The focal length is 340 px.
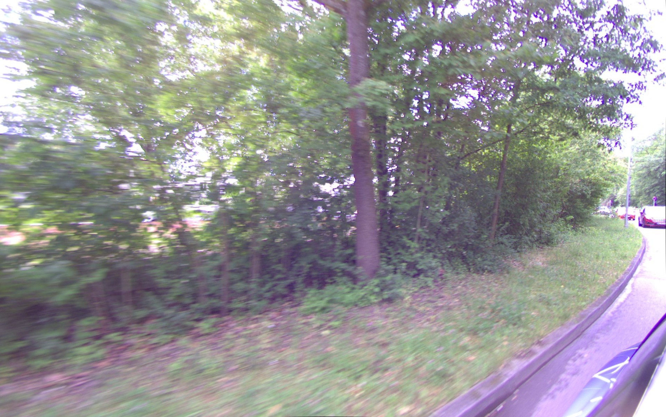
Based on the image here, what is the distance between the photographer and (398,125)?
5269 mm

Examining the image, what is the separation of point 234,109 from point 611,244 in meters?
12.8

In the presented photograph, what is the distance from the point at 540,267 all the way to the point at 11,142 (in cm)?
843

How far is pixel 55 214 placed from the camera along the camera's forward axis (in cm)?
341

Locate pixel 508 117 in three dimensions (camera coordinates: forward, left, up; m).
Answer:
(8.36, -4.37, 2.03)

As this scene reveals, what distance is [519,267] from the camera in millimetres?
7385

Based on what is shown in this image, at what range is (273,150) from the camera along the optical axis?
16.4ft

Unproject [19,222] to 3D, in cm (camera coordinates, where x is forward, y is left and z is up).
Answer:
(379, 341, -19)

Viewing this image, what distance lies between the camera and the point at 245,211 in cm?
445

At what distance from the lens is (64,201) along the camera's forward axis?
3.33m

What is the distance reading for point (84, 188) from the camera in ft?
11.0

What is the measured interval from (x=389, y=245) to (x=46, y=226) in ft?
16.3

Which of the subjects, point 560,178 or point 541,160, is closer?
point 541,160

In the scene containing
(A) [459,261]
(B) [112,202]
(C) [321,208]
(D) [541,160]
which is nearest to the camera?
(B) [112,202]

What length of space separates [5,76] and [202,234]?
231 centimetres

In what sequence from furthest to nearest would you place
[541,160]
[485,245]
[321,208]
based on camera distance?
[541,160]
[485,245]
[321,208]

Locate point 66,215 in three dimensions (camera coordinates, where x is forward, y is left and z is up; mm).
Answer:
(3444, 2619, -104)

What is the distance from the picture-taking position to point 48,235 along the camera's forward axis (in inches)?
144

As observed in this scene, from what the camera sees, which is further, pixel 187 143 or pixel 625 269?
pixel 625 269

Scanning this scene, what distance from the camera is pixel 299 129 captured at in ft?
16.5

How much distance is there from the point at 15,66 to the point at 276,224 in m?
3.16

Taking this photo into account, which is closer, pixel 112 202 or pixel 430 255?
pixel 112 202

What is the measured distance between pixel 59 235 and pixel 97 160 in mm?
1045
